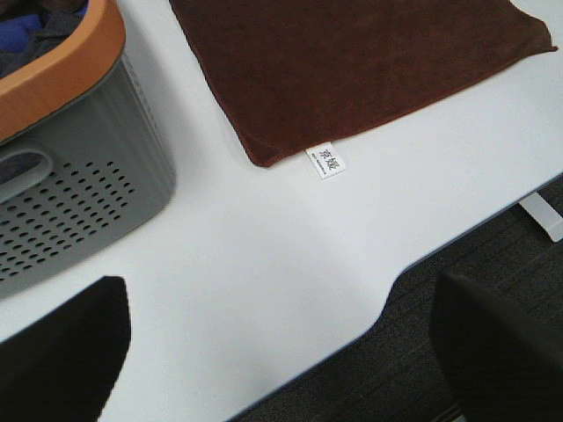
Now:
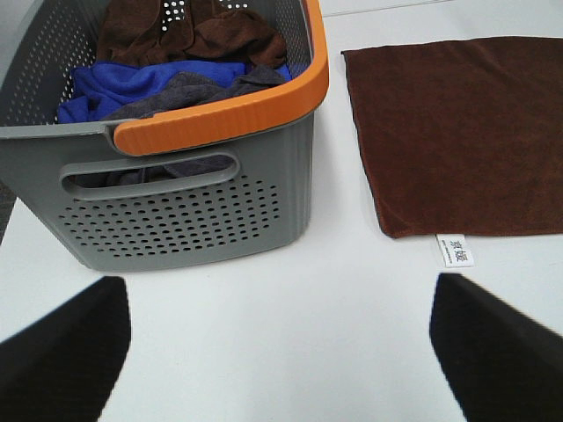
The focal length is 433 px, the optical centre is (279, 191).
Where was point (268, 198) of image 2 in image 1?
[111, 176]
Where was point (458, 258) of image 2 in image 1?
[330, 166]
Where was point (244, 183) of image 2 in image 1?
[70, 172]
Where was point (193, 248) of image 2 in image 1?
[48, 256]
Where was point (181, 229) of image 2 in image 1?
[21, 245]
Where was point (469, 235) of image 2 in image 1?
[335, 140]
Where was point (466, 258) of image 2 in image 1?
[338, 164]
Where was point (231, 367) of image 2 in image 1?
[138, 361]
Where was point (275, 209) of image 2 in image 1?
[126, 184]
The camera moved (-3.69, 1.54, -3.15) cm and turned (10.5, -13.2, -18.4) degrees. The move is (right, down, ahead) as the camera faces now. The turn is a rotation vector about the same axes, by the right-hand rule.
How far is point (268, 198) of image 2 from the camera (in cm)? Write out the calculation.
Match in image 1: (111, 176)
Lens distortion: small
With the camera's turn undone = (111, 176) rotated by (-10.5, 13.2, 18.4) degrees = (217, 219)
Parallax in x = 217 - 268 = -51 px
Pixels from centre = 217 - 279 = -62 px
Depth = (focal length * move right - pixels from centre * move ahead) / parallax = (433 * (-3.69) - (-62) * (-3.15)) / (-51) = (-1597.77 - 195.3) / (-51) = -1793.07 / (-51) = 35.2 cm
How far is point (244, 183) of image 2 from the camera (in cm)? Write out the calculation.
Match in image 1: (70, 172)
Lens distortion: small
With the camera's turn undone = (70, 172) rotated by (-10.5, 13.2, 18.4) degrees = (185, 204)
Parallax in x = 185 - 244 = -59 px
Pixels from centre = 185 - 279 = -94 px
Depth = (focal length * move right - pixels from centre * move ahead) / parallax = (433 * (-3.69) - (-94) * (-3.15)) / (-59) = (-1597.77 - 296.1) / (-59) = -1893.87 / (-59) = 32.1 cm
